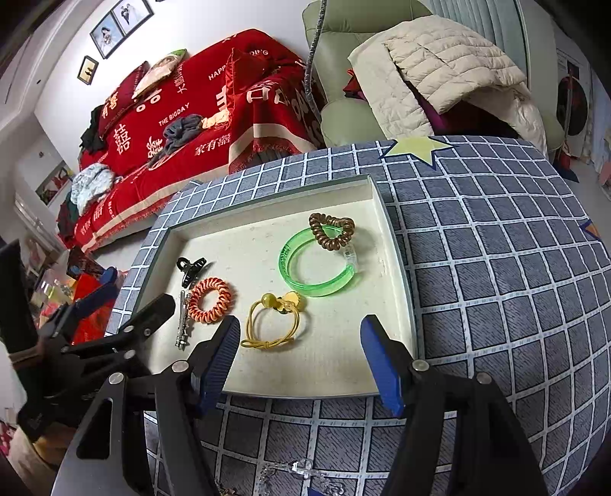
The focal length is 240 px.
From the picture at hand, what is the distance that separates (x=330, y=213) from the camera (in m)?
0.264

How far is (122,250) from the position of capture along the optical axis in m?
1.595

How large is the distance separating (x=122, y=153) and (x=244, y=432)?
2.241 metres

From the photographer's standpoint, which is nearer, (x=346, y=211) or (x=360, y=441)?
(x=360, y=441)

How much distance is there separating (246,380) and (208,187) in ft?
1.197

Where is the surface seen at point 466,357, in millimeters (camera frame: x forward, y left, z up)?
(132, -126, -73)

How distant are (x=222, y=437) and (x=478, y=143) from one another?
1.666 ft

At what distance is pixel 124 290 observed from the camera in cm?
31.5

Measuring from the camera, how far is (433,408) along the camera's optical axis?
5.3 centimetres

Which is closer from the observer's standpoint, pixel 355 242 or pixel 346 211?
pixel 355 242

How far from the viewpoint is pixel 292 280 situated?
0.211 meters

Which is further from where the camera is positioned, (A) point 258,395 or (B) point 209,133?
(B) point 209,133

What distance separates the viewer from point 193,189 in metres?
0.435

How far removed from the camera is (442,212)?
21.6cm

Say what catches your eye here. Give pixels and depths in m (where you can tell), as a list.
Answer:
- checked grey tablecloth [496, 267]: 0.159 m
- brown spiral tie [330, 228]
- green bangle [319, 265]
- silver spiked hair clip [183, 321]: 0.224 m
- shallow cream tray [378, 214]
- orange spiral hair tie [209, 295]

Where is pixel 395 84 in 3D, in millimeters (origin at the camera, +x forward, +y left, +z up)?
(418, -237, 433)

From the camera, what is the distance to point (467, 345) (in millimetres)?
137

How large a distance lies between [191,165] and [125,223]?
75.2 centimetres
